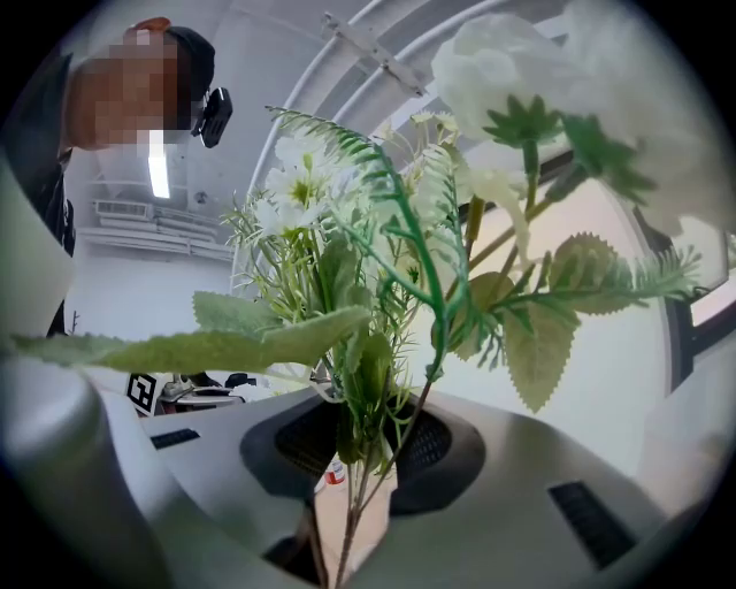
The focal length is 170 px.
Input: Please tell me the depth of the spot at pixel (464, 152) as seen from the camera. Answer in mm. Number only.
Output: 463
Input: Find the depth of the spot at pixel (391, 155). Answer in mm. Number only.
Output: 638
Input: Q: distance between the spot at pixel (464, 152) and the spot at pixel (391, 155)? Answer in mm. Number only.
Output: 311
